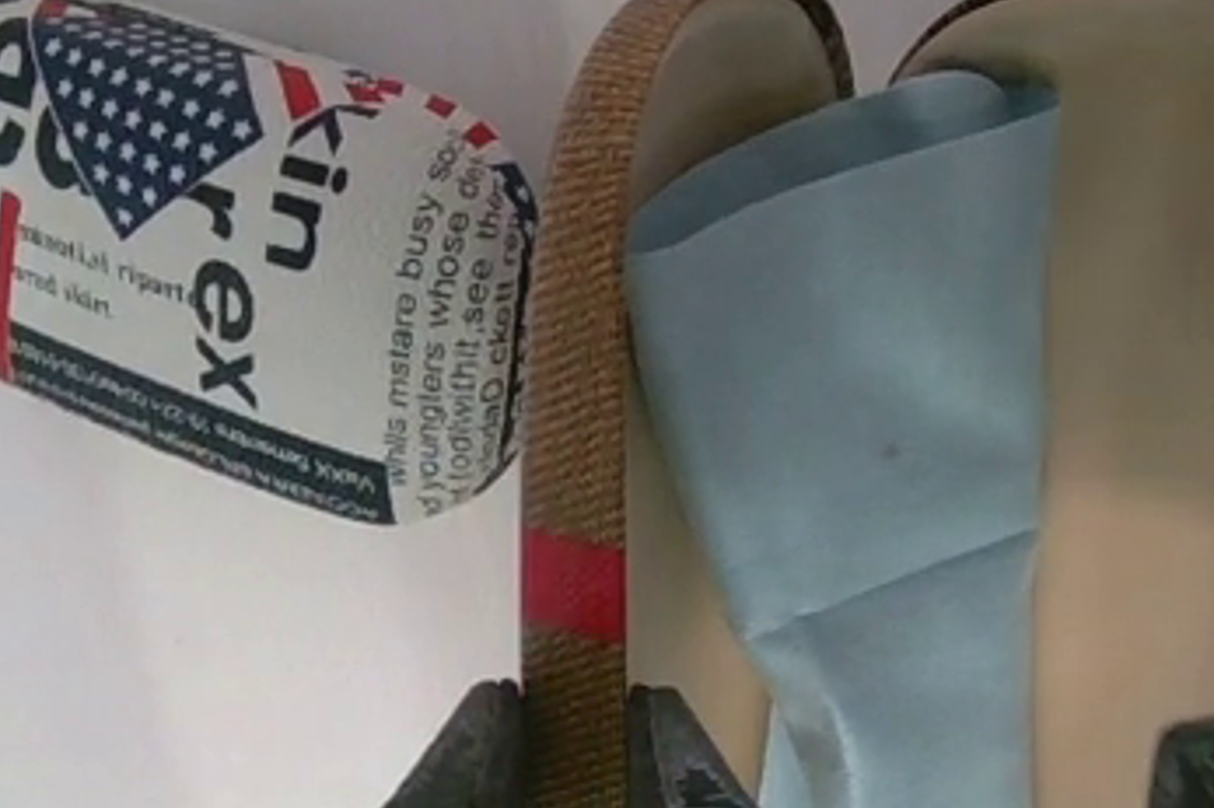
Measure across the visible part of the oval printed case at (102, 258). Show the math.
True size: about 6.0 cm
Edges: (59, 404), (175, 19)
Size in pixels = sqrt((175 - 59)^2 + (404 - 19)^2) = 402 px
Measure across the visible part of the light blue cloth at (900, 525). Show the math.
True size: about 4.0 cm
Edges: (690, 519), (1033, 529)
Size in pixels = sqrt((1033 - 690)^2 + (529 - 519)^2) = 343 px
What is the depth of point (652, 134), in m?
0.137
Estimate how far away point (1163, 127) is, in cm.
15.0
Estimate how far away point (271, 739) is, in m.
0.271
